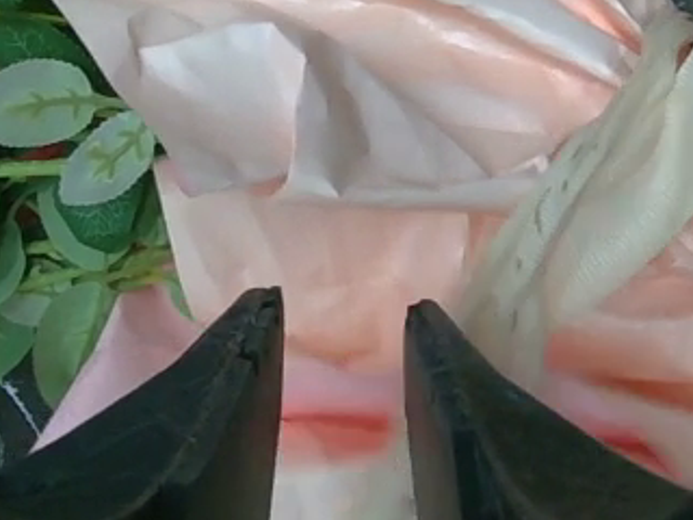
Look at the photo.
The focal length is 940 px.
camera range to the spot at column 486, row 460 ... 3.3 inches
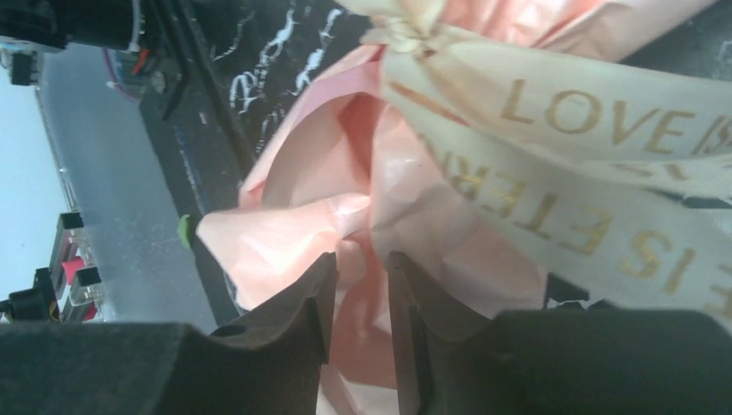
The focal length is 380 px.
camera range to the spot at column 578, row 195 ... 3.5 inches
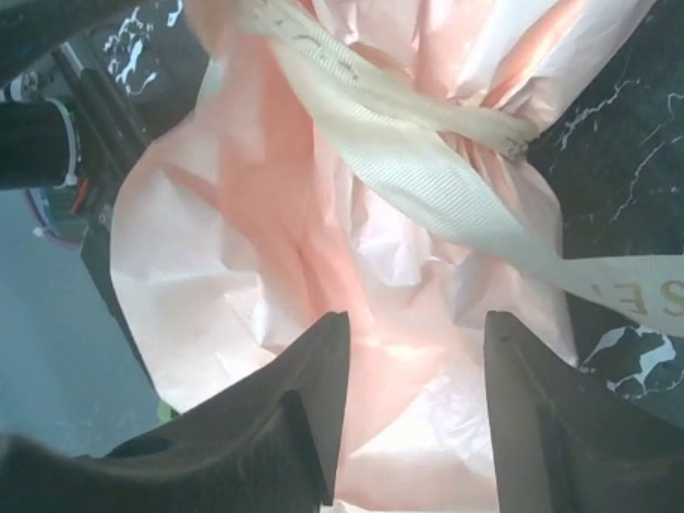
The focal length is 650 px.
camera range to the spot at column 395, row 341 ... 8.9 inches
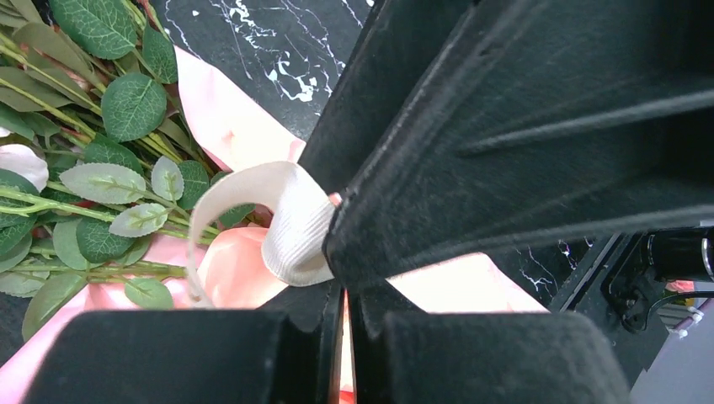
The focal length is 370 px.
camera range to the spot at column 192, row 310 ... 1.4 inches
